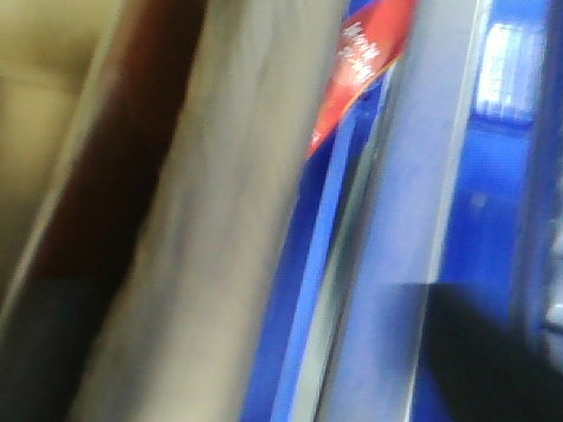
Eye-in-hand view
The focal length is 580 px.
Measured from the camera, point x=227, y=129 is 8.4 cm away.
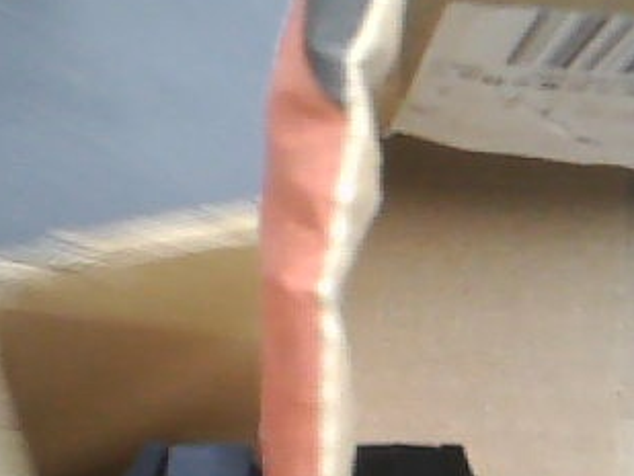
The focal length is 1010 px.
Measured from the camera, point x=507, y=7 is 13.1 cm away.
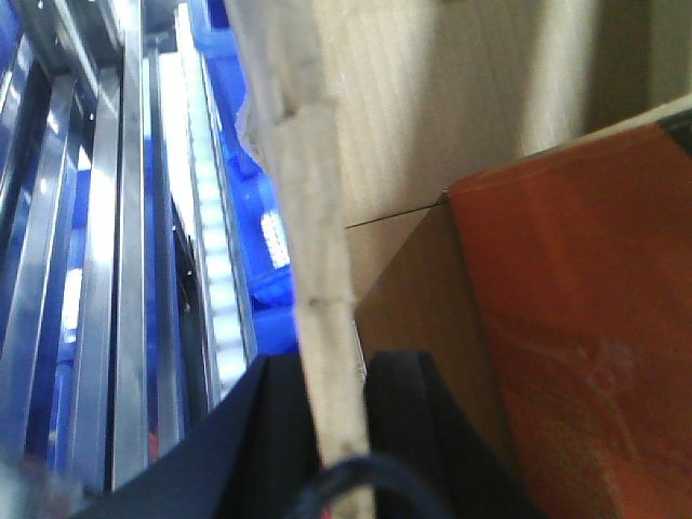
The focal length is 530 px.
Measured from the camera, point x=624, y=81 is 28.6 cm away.
